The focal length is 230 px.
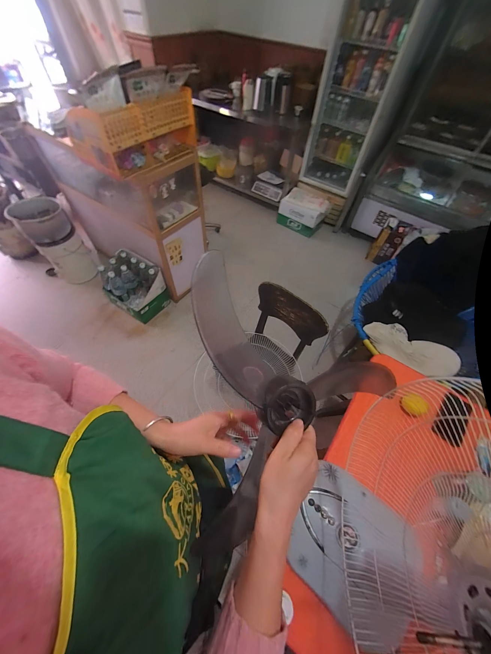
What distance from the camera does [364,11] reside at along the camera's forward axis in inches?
54.32

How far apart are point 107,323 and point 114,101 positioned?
114.7 centimetres

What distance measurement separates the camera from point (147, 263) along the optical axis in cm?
147.1

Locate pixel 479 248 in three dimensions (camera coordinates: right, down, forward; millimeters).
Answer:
(1190, -400, 1192)

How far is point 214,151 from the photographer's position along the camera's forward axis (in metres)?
2.323

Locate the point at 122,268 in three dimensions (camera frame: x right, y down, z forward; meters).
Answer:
(-0.764, -0.365, 1.448)

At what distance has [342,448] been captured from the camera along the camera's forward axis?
667 mm

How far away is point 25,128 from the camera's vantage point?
1268mm

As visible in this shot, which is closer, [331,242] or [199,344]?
[199,344]

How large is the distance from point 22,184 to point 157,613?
7.746 feet

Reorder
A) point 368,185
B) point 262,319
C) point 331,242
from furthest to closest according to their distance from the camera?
point 331,242
point 368,185
point 262,319

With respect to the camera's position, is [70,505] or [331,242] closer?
[70,505]

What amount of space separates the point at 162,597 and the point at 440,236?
175.0cm

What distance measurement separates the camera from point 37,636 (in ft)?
0.465

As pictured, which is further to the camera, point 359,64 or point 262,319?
point 359,64

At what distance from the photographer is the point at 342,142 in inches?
73.41

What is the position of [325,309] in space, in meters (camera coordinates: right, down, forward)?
(0.579, -0.129, 1.695)

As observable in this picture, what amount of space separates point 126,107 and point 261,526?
133.8 cm

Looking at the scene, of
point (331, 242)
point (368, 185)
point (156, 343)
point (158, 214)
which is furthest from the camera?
point (331, 242)

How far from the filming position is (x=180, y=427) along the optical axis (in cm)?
34.1

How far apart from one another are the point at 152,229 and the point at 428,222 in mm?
1893

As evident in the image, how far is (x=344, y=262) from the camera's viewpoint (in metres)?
2.002

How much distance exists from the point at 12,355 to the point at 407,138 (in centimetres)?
238.0
